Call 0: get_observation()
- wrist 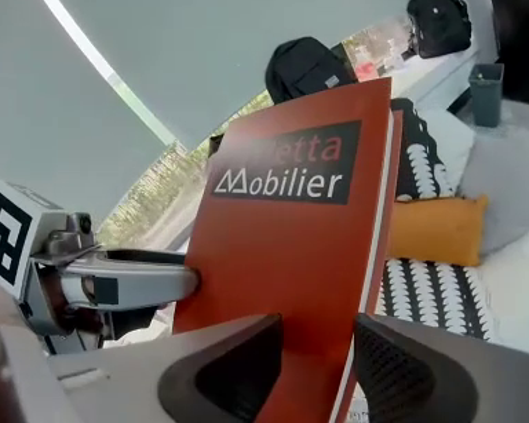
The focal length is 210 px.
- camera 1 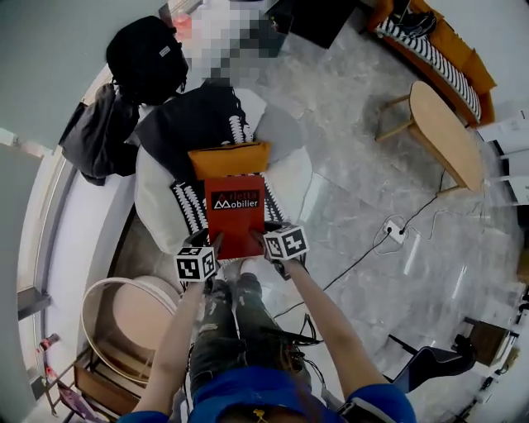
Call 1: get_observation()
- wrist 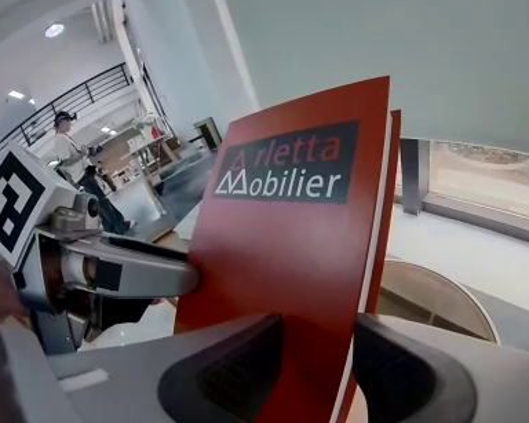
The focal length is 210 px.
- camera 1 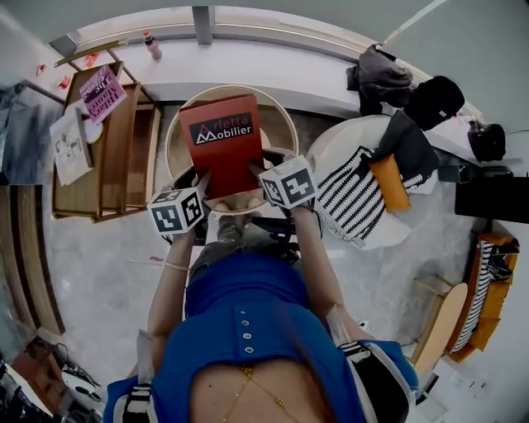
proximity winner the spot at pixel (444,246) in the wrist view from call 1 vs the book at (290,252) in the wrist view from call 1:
the book at (290,252) in the wrist view from call 1
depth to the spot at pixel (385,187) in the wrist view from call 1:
0.10 m
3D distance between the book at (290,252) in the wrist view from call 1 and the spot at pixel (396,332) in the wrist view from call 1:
0.07 m
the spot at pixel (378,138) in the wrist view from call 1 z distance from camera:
0.10 m
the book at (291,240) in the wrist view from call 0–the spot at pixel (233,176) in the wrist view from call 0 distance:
0.07 m
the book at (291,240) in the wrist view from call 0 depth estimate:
0.12 m
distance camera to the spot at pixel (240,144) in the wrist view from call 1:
0.16 m
